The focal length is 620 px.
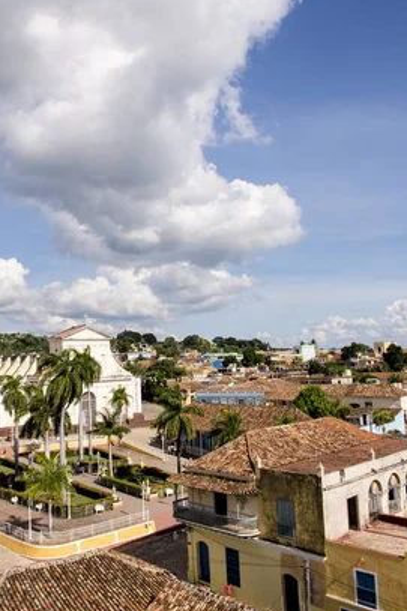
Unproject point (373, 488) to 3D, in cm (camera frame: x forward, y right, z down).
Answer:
(2235, 602, 658)

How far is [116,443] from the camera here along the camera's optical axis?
58.0m

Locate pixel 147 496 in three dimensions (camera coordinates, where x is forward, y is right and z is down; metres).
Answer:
(39.98, -3.63, 12.50)

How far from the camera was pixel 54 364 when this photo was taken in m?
45.3

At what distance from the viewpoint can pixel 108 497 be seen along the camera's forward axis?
124 feet

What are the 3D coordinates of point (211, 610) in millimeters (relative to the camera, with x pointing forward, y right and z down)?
(16694, 195, 8297)

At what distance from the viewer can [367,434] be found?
1214 inches

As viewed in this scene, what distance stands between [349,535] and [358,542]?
0.89 m

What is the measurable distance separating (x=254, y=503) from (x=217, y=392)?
49.4 meters

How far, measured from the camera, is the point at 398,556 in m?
17.5

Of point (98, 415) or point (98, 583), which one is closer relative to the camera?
point (98, 583)

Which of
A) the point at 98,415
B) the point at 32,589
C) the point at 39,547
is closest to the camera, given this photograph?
the point at 32,589

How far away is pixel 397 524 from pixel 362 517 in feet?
4.41

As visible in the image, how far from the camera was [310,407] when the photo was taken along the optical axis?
5389cm

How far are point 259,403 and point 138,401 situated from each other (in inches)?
536

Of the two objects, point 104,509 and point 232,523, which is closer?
point 232,523

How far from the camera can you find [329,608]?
63.3ft

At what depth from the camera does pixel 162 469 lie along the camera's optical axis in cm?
4935

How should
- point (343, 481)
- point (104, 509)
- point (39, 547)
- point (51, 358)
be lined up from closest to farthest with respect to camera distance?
point (343, 481)
point (39, 547)
point (104, 509)
point (51, 358)

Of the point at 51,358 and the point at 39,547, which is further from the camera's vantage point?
the point at 51,358

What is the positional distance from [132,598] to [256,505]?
6.51 m

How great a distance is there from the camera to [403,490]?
24694mm

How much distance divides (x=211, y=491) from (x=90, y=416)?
128ft
